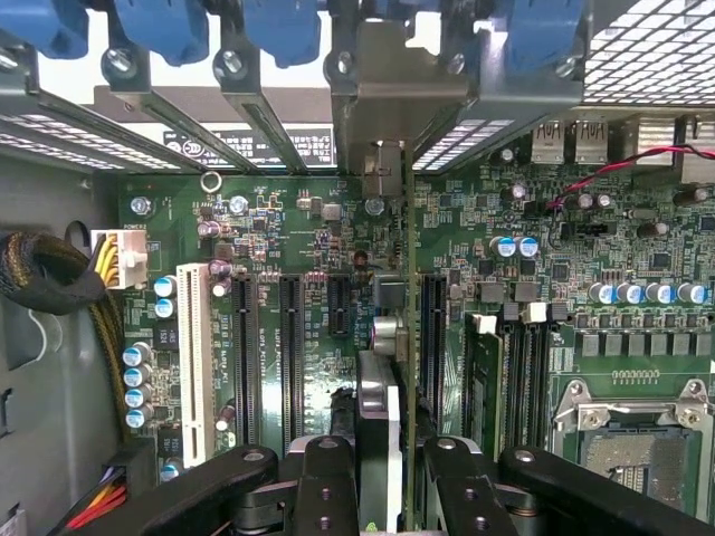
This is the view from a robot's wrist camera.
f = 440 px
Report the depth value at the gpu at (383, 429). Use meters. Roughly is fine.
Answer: 0.12 m or so.
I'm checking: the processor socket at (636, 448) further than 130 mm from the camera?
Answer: yep
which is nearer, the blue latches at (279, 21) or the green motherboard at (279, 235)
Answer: The blue latches is nearer.
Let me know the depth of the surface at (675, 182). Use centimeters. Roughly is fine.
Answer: Approximately 17 cm.
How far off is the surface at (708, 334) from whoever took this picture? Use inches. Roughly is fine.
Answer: That's 8 in.
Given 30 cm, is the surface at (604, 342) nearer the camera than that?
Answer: yep
